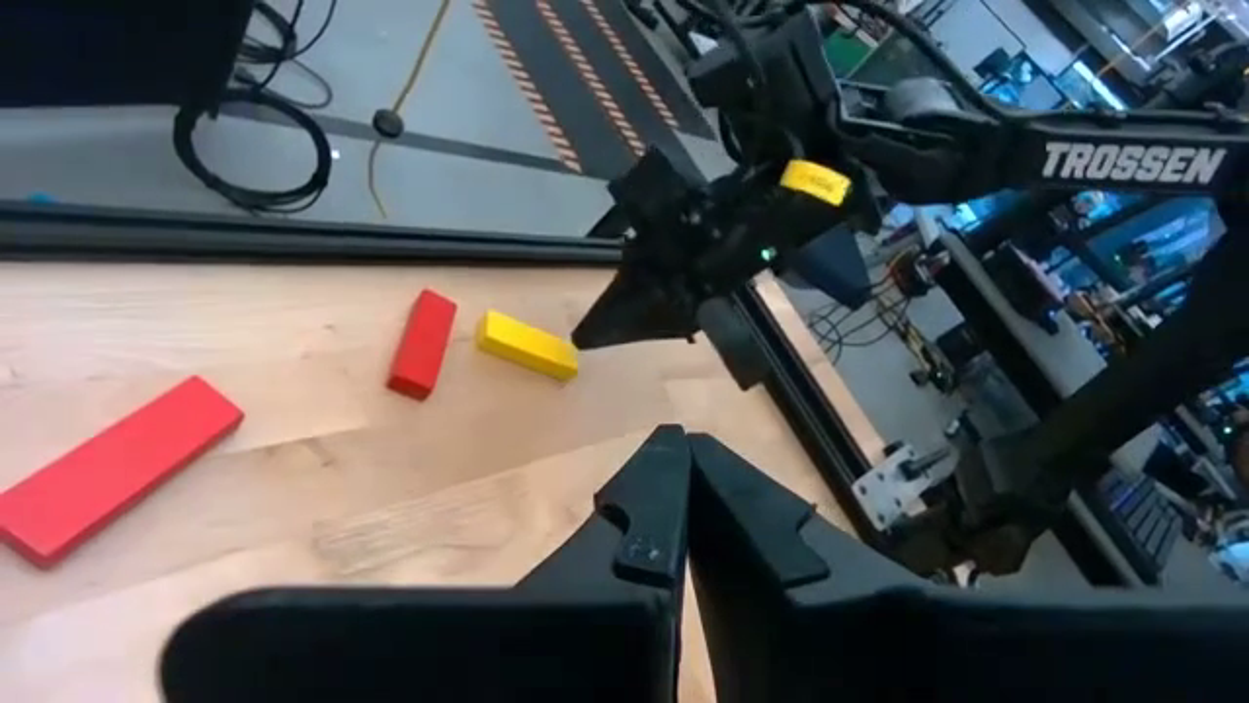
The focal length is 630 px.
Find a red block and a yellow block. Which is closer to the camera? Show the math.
Red block: pixel (88, 487), depth ≈ 24.4 cm
Yellow block: pixel (518, 342), depth ≈ 44.5 cm
Depths: 24.4 < 44.5
Closer to the camera: red block
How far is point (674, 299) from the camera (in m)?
0.404
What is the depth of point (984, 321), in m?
1.034
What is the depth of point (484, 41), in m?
2.689
